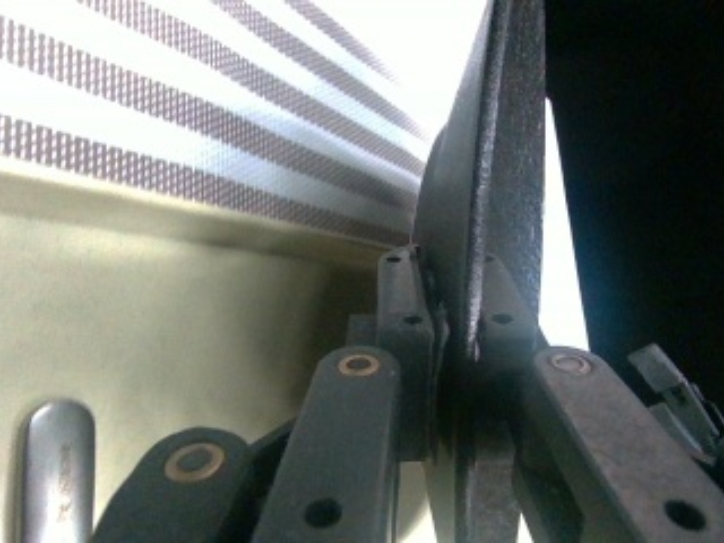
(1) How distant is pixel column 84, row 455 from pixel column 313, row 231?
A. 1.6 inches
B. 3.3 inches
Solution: B.
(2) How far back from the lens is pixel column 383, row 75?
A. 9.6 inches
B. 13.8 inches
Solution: A.
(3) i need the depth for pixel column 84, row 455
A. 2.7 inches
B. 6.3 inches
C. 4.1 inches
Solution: C.
